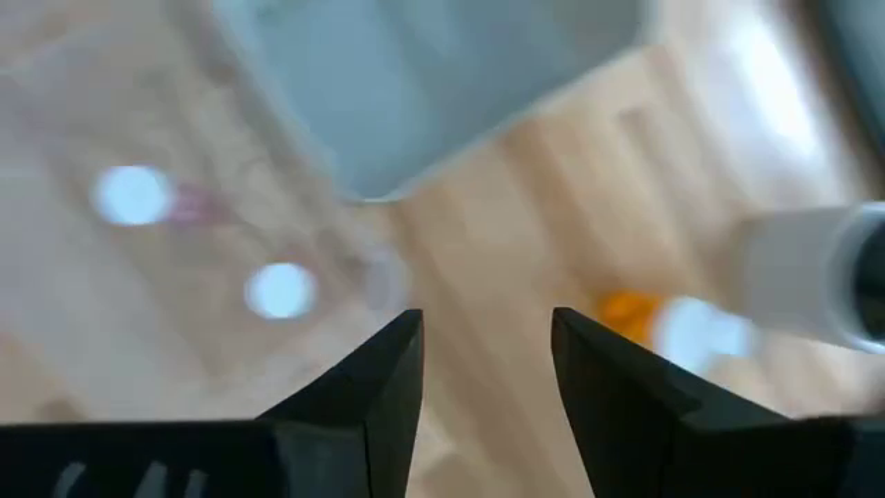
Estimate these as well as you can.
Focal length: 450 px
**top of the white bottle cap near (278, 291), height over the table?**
1.6 cm

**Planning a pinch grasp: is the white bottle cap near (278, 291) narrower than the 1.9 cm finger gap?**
no

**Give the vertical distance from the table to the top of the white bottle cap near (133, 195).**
6.7 cm

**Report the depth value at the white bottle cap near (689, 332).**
26.4 cm

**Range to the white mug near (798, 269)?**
30.4 cm

